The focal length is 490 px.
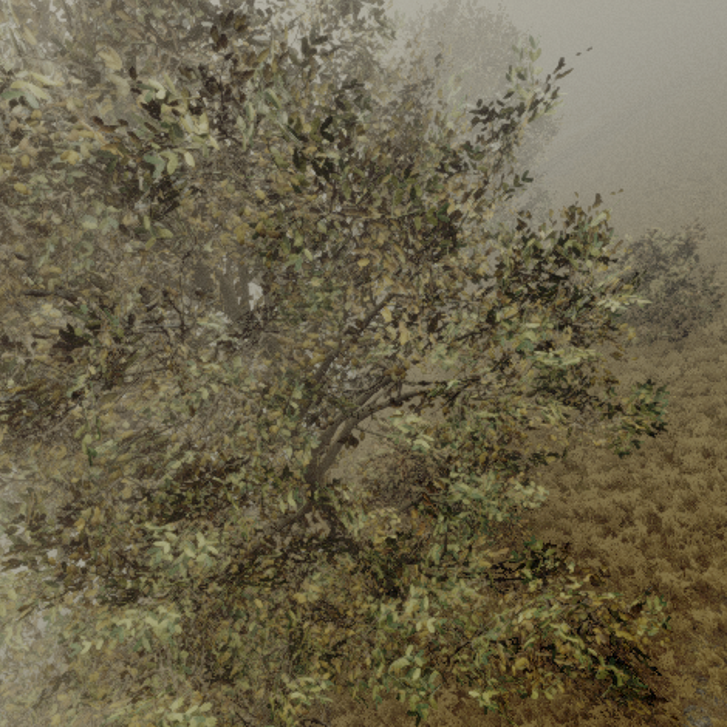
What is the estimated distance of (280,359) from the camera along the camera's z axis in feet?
29.0

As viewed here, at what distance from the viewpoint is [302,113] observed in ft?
27.5

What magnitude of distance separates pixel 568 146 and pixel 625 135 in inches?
271

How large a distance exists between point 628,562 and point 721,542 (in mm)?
1913

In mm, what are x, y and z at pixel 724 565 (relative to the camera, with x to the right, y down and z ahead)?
(7454, 4210, 11356)

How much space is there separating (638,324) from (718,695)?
13992 millimetres

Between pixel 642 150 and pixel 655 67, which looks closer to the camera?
pixel 642 150

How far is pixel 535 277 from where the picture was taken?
7031mm

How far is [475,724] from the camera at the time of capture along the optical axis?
10.4 meters

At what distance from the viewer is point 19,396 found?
13.5 feet

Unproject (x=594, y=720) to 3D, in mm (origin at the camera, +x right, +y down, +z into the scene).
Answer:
(4042, 6366, 9530)

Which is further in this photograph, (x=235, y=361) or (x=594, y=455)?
(x=594, y=455)

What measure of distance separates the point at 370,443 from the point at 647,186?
24.8 meters

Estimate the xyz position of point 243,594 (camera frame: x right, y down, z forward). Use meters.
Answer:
(-1.80, 3.37, 7.18)

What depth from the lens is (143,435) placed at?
6.55 meters

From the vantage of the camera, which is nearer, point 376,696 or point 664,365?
point 376,696

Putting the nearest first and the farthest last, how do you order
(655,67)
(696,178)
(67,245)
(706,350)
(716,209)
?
(67,245), (706,350), (716,209), (696,178), (655,67)

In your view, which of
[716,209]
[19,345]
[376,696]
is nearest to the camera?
[19,345]

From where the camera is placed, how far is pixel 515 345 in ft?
22.9

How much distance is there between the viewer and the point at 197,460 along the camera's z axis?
758 centimetres

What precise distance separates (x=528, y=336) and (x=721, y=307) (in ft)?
54.1
